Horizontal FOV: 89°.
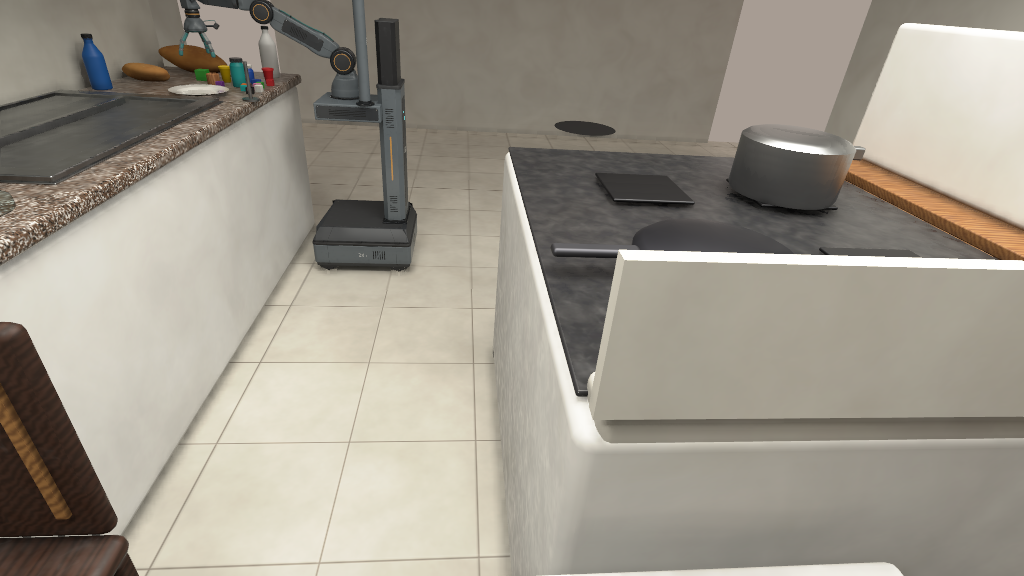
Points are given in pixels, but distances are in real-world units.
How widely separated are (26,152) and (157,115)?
0.526 meters

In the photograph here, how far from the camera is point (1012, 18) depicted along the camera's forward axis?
273.0cm

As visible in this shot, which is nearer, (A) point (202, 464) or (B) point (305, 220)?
(A) point (202, 464)

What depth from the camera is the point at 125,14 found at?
2547 mm

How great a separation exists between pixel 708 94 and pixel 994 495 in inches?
230.35

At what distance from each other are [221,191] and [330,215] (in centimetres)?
90.0

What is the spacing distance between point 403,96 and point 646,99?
3.963m

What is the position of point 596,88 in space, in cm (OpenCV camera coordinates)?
(94.1, -222.1, 577.9)

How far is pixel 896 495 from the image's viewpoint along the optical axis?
2.702 ft

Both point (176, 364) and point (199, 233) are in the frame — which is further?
point (199, 233)

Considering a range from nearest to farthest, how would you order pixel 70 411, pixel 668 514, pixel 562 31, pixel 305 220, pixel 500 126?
pixel 668 514
pixel 70 411
pixel 305 220
pixel 562 31
pixel 500 126

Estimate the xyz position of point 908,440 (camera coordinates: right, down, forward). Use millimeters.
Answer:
(584, 225, 765)

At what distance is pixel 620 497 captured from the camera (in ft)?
2.529

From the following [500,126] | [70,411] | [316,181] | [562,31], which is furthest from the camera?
[500,126]

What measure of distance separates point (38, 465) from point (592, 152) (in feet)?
5.650

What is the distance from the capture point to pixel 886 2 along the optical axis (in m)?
3.544

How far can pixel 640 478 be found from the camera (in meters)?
0.753

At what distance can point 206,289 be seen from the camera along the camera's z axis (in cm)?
194.5

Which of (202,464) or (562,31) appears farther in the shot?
(562,31)

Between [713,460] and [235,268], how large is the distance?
2.082 m

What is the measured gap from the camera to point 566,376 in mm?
828

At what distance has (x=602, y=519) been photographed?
2.604ft

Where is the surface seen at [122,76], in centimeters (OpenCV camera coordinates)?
(-190.1, -103.2, 253.4)
